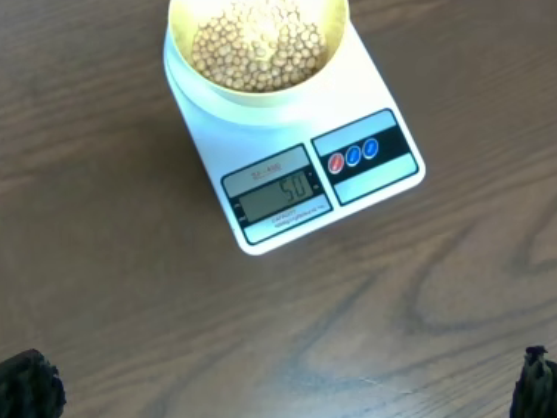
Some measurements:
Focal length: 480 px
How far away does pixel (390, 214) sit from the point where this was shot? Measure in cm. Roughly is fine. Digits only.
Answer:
37
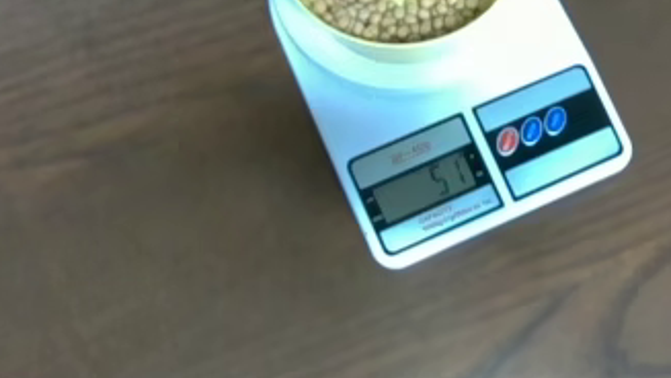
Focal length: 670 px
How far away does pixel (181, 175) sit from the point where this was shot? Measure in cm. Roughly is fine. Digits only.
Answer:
39
